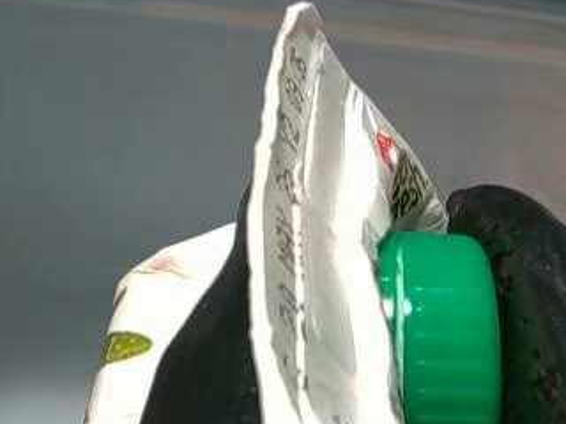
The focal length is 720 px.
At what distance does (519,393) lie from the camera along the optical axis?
0.065 meters

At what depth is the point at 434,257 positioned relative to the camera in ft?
0.243

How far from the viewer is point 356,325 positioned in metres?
0.068

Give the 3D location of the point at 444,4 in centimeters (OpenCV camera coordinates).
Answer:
(7.5, -9.6, 31.9)

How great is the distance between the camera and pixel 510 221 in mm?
76

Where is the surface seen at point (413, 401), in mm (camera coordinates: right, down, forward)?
(12, 17, 67)

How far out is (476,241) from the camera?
0.079 meters

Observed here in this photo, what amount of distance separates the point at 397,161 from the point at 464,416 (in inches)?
1.41

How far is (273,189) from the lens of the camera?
0.069 metres

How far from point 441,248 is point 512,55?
27.4 cm

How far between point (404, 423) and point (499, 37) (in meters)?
0.284

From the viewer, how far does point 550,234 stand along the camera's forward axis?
0.237ft

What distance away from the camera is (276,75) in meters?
0.079

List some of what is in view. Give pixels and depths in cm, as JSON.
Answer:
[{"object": "green screw cap", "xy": [444, 363], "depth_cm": 6.8}]
